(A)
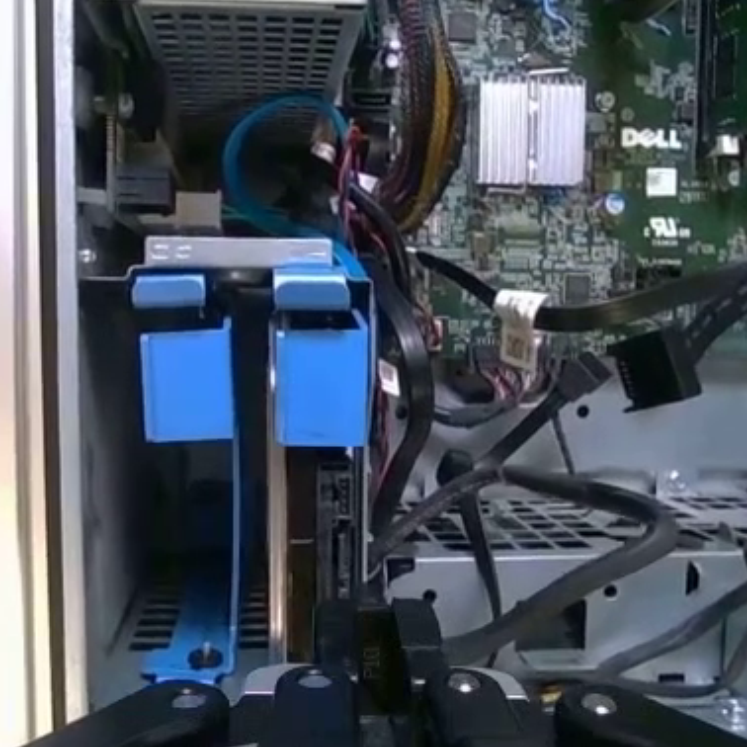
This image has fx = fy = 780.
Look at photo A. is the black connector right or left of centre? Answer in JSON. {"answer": "right"}
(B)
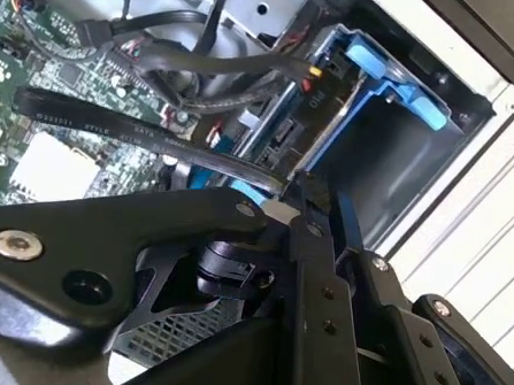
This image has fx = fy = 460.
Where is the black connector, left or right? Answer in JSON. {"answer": "left"}
